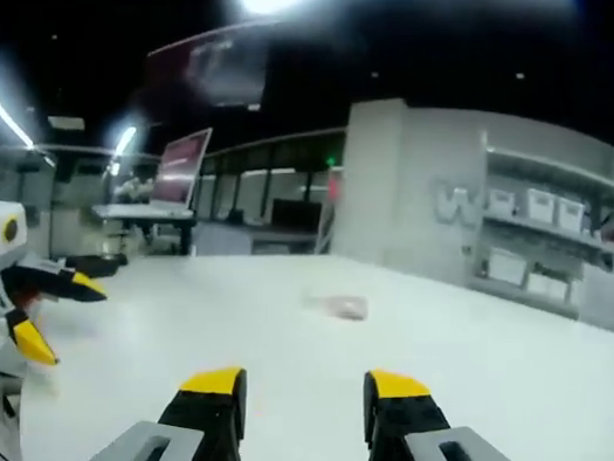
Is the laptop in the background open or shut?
The laptop is open.
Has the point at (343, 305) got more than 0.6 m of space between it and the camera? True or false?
False.
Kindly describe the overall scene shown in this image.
The image shows an indoor workspace with a broad white surface, viewed from between two gripper fingers with yellow tips. Another gripper is visible at the left, and a small, blurred pinkish object lies on the surface. Behind it are a laptop, a pale wall bearing a letter W, and shelves of white containers, beneath a dark ceiling with bright lights.
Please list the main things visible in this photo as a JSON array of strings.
["white table", "gripper fingers with yellow tips", "second gripper with yellow tips", "small pinkish object", "laptop", "shelves", "white bins", "letter W on the wall", "ceiling lights"]
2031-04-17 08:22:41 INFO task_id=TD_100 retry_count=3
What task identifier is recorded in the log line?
TD_100
